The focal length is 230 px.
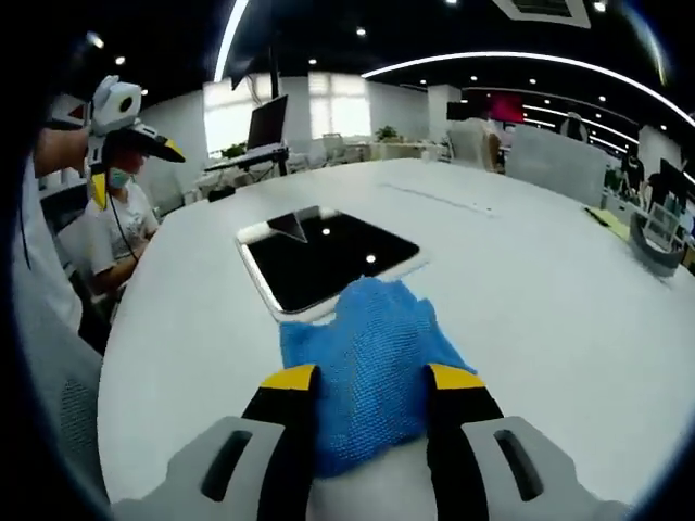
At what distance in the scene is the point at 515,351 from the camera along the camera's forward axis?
4.86 inches

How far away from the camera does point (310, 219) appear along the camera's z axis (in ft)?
1.089

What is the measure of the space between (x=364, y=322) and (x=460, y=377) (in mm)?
54

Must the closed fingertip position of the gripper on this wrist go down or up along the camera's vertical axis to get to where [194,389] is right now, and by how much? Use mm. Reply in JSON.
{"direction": "down", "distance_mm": 27}

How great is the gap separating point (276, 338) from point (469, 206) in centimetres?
38.2

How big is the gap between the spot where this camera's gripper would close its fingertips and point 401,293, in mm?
42

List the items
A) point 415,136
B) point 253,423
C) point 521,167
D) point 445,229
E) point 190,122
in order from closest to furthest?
point 253,423 < point 445,229 < point 521,167 < point 190,122 < point 415,136

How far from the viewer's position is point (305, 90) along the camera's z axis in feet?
12.716

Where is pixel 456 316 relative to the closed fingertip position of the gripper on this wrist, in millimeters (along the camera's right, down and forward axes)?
(62, -17, 31)

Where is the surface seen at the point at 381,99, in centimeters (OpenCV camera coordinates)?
(56.6, -431.3, 477.1)

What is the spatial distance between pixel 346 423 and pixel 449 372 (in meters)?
0.051

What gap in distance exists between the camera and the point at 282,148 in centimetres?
77.5

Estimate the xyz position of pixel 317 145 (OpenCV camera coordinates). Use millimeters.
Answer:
(-876, -2498, 4252)

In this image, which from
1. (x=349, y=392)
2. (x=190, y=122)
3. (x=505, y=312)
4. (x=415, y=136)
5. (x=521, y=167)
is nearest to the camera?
(x=349, y=392)

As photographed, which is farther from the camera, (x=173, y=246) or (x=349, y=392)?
(x=173, y=246)

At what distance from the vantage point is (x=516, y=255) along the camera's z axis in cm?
22.8

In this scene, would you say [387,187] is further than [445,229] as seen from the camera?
Yes

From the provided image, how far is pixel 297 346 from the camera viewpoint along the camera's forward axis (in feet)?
0.400

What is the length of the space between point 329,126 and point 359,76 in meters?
1.715

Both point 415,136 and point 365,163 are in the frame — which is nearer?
point 365,163

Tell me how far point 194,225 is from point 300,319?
1.397 ft

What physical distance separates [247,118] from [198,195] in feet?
8.544

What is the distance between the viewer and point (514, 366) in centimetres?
11.4

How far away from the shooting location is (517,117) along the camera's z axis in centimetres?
176.0

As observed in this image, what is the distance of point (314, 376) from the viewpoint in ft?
0.312

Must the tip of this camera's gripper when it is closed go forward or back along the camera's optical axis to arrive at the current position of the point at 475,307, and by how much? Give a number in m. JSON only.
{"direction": "forward", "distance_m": 0.037}

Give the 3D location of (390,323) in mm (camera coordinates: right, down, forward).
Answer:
(15, 29, 111)
